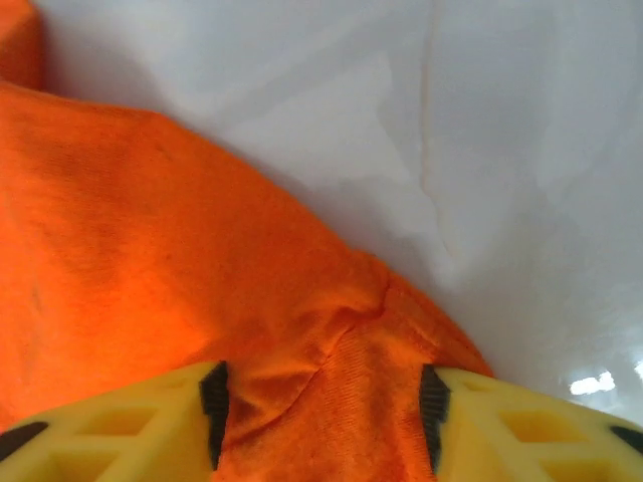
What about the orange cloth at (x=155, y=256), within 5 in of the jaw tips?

yep

